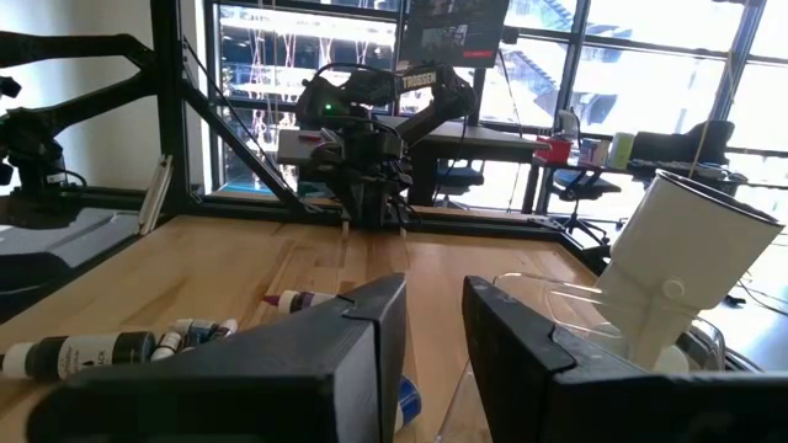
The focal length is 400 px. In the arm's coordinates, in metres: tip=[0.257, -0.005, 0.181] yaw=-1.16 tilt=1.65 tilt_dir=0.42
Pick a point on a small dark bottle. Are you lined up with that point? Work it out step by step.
Small dark bottle: at (44, 361)
Where the gripper would land if it went straight down: below the picture
Gap right in the picture ≈ -0.280 m
Gap up in the picture ≈ 0.169 m
Picture right, in the arm's axes = (cos(yaw), sin(yaw)) = (cos(-1.16), sin(-1.16)) = (0.399, -0.917)
Picture up, in the arm's axes = (-sin(yaw), cos(yaw)) = (0.917, 0.399)
Move = gap right · picture right + gap up · picture up = -0.280 · (0.399, -0.917) + 0.169 · (0.917, 0.399) = (0.043, 0.324) m
Goal = tip + move = (0.257, -0.005) + (0.043, 0.324) = (0.300, 0.319) m
Distance to move = √(0.043² + 0.324²) = 0.327 m
Lined up (within 0.02 m)? 0.327 ≥ 0.02, so no
